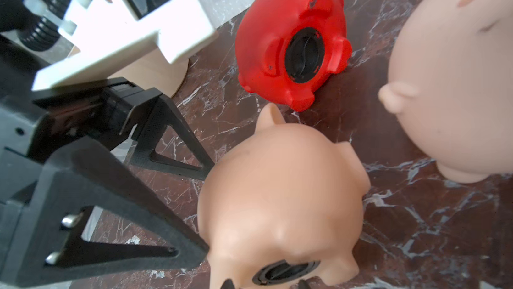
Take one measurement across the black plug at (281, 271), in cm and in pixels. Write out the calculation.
True size ≈ 3.9 cm
Endpoints: (252, 280), (318, 261)
Apparent size = √((318 − 252)² + (280 − 261)²) = 69 px
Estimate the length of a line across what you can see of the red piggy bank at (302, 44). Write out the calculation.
True size ≈ 11.1 cm
Endpoints: (235, 44), (350, 44)
Apparent size = 350 − 235 = 115 px
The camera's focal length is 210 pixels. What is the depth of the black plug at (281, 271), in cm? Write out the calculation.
Distance from the camera = focal length × true size ÷ apparent size = 210 × 3.9 ÷ 69 = 11.9 cm
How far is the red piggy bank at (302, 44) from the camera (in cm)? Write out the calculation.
Distance from the camera = focal length × true size ÷ apparent size = 210 × 11.1 ÷ 115 = 20.3 cm
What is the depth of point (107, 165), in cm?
9.0
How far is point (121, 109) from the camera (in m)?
0.133
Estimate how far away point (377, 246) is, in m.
0.159
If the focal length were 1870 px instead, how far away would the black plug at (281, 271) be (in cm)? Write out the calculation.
Distance from the camera = focal length × true size ÷ apparent size = 1870 × 3.9 ÷ 69 = 105.7 cm
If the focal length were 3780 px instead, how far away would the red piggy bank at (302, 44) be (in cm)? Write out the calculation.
Distance from the camera = focal length × true size ÷ apparent size = 3780 × 11.1 ÷ 115 = 364.9 cm
